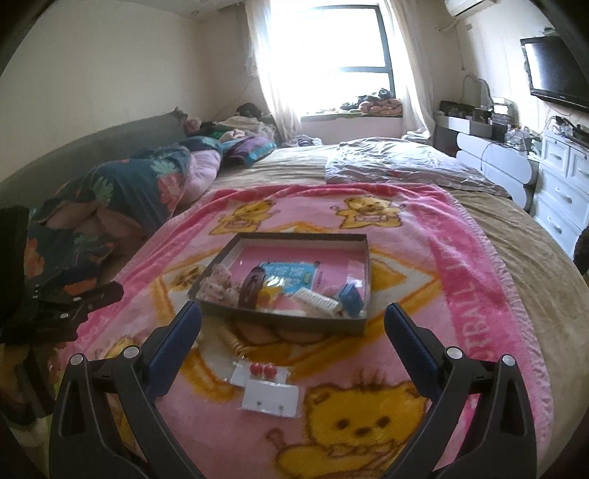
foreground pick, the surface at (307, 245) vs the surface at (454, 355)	the surface at (454, 355)
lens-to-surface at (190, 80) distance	203 centimetres
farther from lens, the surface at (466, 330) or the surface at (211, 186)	the surface at (211, 186)
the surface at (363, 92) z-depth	248 centimetres
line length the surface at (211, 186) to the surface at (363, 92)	262 centimetres
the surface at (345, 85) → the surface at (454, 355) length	331 centimetres
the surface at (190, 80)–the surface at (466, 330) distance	315 centimetres
